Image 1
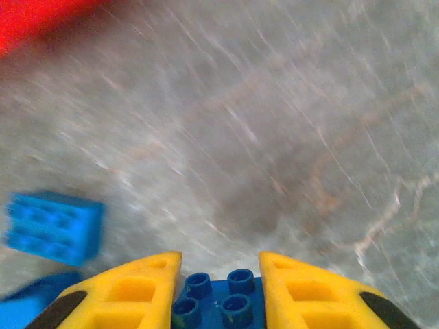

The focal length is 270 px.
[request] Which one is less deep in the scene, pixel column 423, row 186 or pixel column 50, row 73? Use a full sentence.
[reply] Looking at pixel column 423, row 186 and pixel column 50, row 73, what sits nearer the lens is pixel column 423, row 186.
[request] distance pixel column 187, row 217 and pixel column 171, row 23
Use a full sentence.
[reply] In the real scene, pixel column 187, row 217 and pixel column 171, row 23 are separated by 4.2 inches, point to point.
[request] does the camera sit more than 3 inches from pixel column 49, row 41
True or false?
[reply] true
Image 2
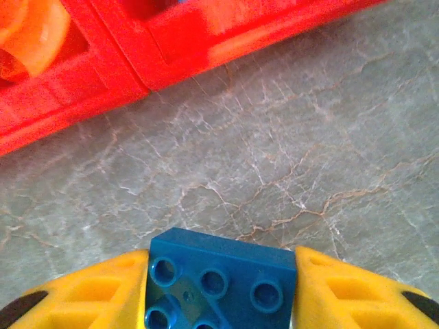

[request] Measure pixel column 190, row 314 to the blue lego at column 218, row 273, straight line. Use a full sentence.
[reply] The segment joining pixel column 190, row 314 and the blue lego at column 218, row 273 has a length of 0.7 inches.
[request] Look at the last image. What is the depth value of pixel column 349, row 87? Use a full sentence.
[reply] Along the camera's viewing axis, pixel column 349, row 87 is 5.1 inches out.
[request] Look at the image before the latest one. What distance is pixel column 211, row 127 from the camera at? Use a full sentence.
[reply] Seen from the camera, pixel column 211, row 127 lies at a depth of 5.7 inches.
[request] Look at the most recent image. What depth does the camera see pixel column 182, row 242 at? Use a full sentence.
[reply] The depth of pixel column 182, row 242 is 3.5 inches.
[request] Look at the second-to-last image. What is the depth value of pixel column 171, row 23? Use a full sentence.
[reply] Pixel column 171, row 23 has a depth from the camera of 5.8 inches.
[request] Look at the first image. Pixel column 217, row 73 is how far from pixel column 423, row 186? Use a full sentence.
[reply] distance from pixel column 423, row 186 to pixel column 217, row 73 is roughly 4.5 inches
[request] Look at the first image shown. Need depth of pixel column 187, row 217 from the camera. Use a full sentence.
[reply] The range from the camera to pixel column 187, row 217 is 5.8 inches.
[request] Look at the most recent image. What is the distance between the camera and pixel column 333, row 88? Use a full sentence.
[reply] Looking through the camera, pixel column 333, row 88 is about 5.2 inches away.
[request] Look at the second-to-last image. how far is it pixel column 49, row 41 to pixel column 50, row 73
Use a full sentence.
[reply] Pixel column 50, row 73 lies at a distance from pixel column 49, row 41 of about 0.8 inches.
